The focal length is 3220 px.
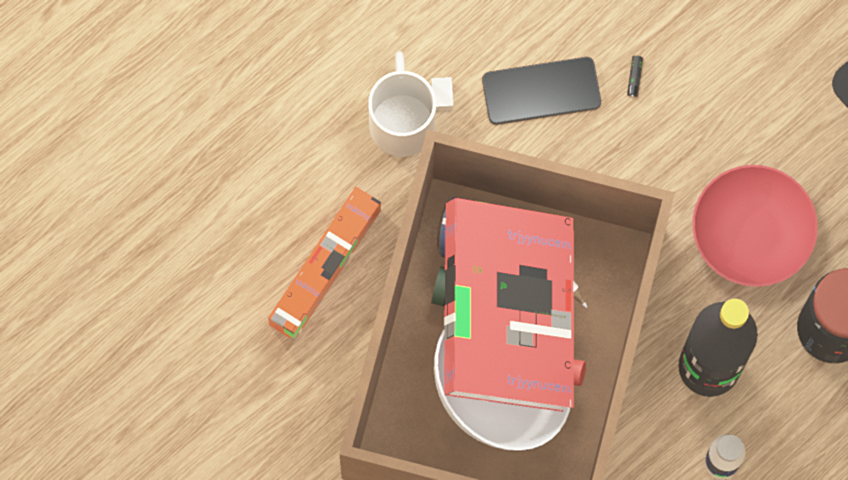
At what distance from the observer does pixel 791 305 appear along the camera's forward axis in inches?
154.15

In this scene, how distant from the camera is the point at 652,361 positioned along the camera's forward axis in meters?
3.897

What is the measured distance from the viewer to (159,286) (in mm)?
3914

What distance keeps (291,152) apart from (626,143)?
1.352 ft

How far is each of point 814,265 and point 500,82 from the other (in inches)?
17.54

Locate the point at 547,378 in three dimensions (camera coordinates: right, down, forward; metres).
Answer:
(0.143, 0.160, 3.724)

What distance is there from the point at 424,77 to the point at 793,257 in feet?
1.656

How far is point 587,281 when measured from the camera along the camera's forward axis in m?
3.917

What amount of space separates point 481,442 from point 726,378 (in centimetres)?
30.9

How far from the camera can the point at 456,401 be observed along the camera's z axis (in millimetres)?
3744

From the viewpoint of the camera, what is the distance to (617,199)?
150.44 inches

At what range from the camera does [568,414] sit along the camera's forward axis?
3.878 m

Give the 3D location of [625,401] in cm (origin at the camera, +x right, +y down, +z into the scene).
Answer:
(24.3, 19.5, 388.5)

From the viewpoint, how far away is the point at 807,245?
3907mm
